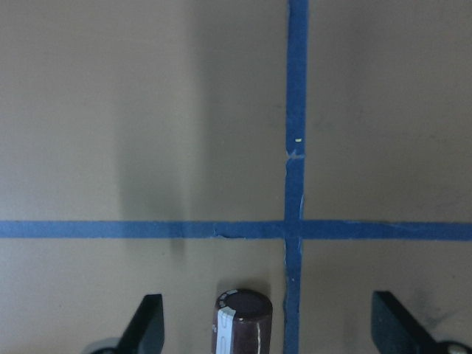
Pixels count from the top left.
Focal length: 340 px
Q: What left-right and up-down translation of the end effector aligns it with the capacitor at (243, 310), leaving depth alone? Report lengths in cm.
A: Left: 1.0 cm; down: 0.9 cm.
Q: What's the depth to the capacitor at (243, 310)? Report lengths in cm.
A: Approximately 17.0 cm.
